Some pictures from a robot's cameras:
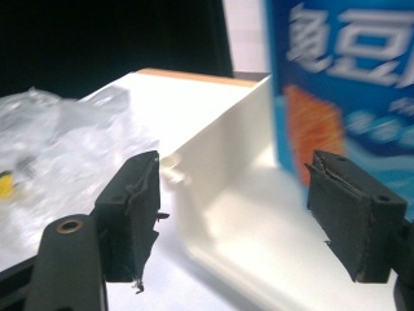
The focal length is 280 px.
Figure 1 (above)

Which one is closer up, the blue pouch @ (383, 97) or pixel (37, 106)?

the blue pouch @ (383, 97)

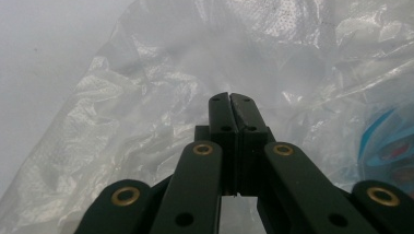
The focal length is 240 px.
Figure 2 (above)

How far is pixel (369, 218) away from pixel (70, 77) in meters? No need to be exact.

0.14 metres

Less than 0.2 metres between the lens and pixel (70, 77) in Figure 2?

yes

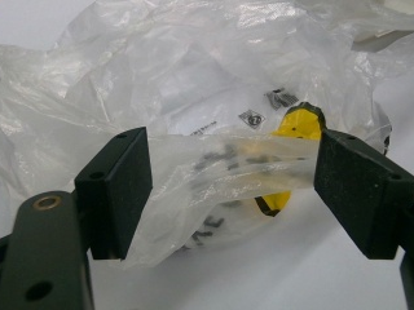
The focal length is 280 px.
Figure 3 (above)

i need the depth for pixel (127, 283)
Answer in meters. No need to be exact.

0.16 metres

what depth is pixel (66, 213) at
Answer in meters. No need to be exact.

0.07 metres

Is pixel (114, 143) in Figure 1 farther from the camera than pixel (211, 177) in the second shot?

yes

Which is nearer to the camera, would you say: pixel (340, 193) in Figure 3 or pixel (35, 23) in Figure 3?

pixel (340, 193) in Figure 3

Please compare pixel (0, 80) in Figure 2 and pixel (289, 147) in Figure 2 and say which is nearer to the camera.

pixel (289, 147) in Figure 2

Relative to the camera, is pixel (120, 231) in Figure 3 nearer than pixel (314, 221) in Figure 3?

yes

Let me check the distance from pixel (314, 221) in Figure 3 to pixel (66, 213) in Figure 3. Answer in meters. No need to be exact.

0.17 metres

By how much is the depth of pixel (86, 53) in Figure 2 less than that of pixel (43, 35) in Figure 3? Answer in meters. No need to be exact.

0.17 metres

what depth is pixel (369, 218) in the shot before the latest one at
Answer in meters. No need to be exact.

0.05 metres

